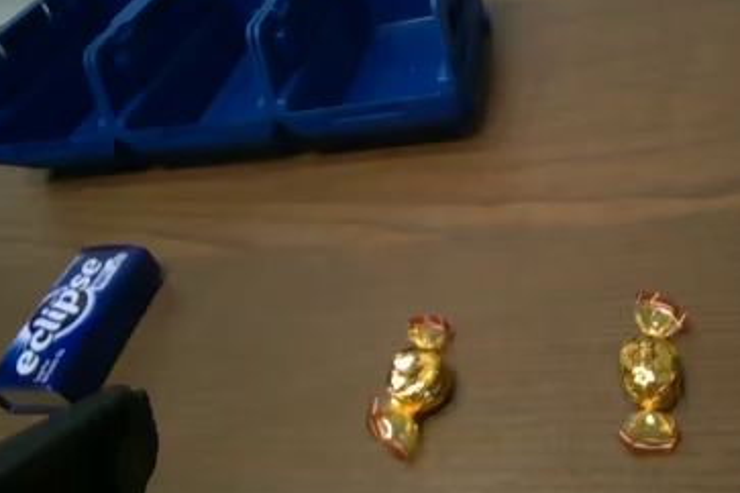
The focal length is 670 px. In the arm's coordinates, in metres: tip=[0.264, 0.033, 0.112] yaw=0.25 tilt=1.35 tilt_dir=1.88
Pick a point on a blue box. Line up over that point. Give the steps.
Blue box: pixel (70, 324)
Where the gripper would land: below the picture
Gap right in the picture ≈ -0.201 m
Gap up in the picture ≈ 0.116 m
Picture right, in the arm's axes = (cos(yaw), sin(yaw)) = (cos(0.25), sin(0.25)) = (0.969, 0.247)
Picture up, in the arm's axes = (-sin(yaw), cos(yaw)) = (-0.247, 0.969)
Move = gap right × picture right + gap up × picture up = -0.201 × (0.969, 0.247) + 0.116 × (-0.247, 0.969) = (-0.223, 0.063) m
New position = tip + move = (0.264, 0.033) + (-0.223, 0.063) = (0.041, 0.096) m
Distance to move = √((-0.223)² + 0.063²) = 0.232 m
Lined up to begin with (within 0.02 m)? 0.232 ≥ 0.02, so no
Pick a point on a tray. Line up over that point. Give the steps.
Tray: pixel (229, 31)
Where the gripper would land: below the picture
Gap right in the picture ≈ -0.208 m
Gap up in the picture ≈ 0.374 m
Picture right, in the arm's axes = (cos(yaw), sin(yaw)) = (cos(0.25), sin(0.25)) = (0.969, 0.247)
Picture up, in the arm's axes = (-sin(yaw), cos(yaw)) = (-0.247, 0.969)
Move = gap right × picture right + gap up × picture up = -0.208 × (0.969, 0.247) + 0.374 × (-0.247, 0.969) = (-0.294, 0.311) m
New position = tip + move = (0.264, 0.033) + (-0.294, 0.311) = (-0.030, 0.344) m
Distance to move = √((-0.294)² + 0.311²) = 0.428 m
Lined up to begin with (within 0.02 m)? 0.428 ≥ 0.02, so no
